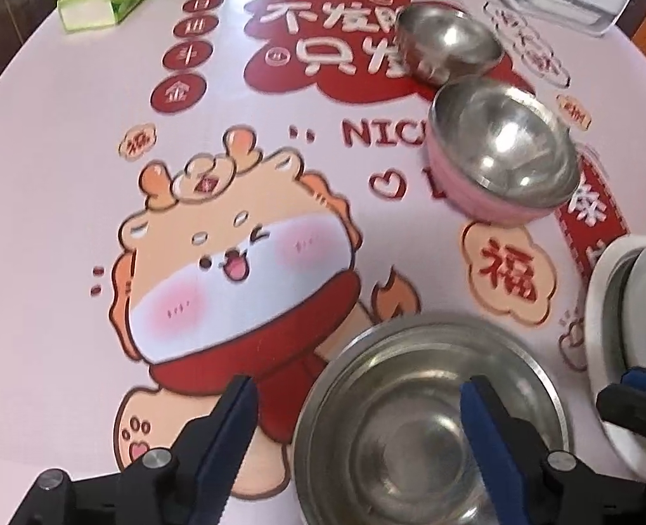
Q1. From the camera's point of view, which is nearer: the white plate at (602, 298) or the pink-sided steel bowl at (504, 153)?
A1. the white plate

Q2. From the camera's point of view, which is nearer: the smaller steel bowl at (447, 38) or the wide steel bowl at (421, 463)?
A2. the wide steel bowl

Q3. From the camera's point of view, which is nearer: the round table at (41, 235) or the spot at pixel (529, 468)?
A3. the spot at pixel (529, 468)

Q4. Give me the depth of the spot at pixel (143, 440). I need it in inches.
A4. 7.9 in

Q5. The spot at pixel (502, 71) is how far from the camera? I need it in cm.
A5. 39.2 cm

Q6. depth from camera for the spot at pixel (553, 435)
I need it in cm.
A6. 17.2 cm

